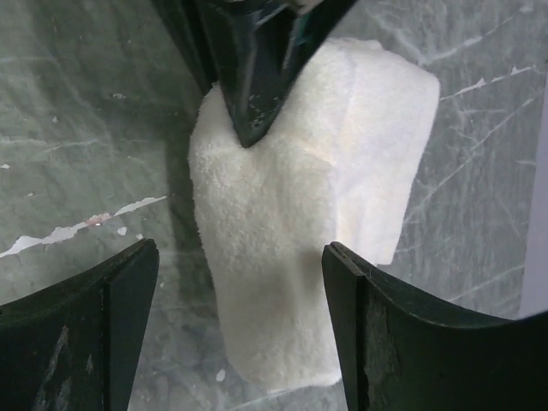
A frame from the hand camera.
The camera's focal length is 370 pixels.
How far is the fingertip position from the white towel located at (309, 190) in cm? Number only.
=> 3.9
